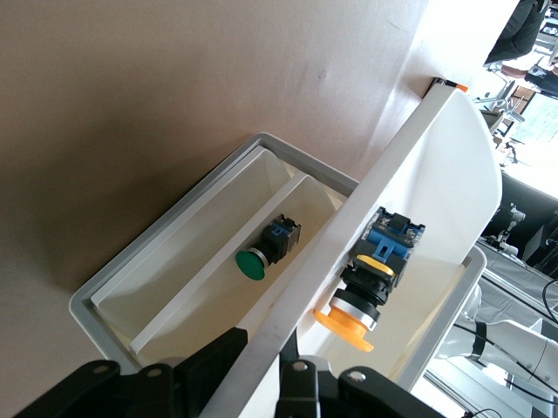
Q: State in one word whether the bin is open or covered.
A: Open
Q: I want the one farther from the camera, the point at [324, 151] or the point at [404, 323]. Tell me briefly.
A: The point at [324, 151] is the farther one.
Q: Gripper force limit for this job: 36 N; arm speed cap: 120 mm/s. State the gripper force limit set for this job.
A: The gripper force limit is 36 N.
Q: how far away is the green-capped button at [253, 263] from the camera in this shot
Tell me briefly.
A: I'd say 36.1 cm.
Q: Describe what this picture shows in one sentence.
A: A dark gripper reaches toward a grey-rimmed bin with pale dividers on a brown surface, with push-button-like parts inside its compartments and a cluttered workspace in the background.
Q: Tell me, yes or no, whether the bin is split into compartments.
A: Yes, it is.
